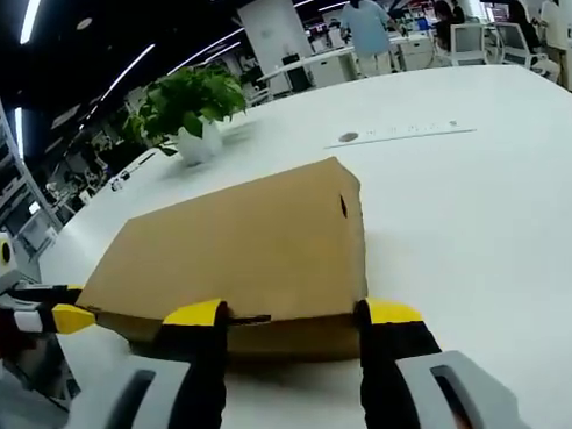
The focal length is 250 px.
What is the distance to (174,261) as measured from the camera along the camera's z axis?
17.6 cm

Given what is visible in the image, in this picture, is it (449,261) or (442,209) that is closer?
(449,261)

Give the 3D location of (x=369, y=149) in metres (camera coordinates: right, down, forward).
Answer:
(0.143, -0.110, 0.394)

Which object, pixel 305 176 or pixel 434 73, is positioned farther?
pixel 434 73

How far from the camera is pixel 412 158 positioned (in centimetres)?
32.5

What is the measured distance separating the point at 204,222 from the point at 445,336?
0.713 feet

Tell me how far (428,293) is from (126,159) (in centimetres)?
326.1

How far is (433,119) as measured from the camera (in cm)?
39.3

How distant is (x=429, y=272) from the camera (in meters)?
0.19

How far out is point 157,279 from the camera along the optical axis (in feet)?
0.55

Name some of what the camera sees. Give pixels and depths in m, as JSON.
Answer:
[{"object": "box", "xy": [244, 252], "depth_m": 0.154}, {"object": "table", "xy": [498, 223], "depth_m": 0.183}, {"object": "thin flat strip", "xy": [400, 134], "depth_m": 0.394}]

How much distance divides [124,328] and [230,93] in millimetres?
625

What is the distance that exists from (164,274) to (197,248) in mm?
34

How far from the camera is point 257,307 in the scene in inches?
4.64

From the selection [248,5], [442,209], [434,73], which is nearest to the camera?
[442,209]

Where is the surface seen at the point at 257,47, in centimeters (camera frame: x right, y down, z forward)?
(-67.9, -382.1, 465.6)

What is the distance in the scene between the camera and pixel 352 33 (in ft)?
6.49

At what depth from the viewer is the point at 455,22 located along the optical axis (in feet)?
4.28
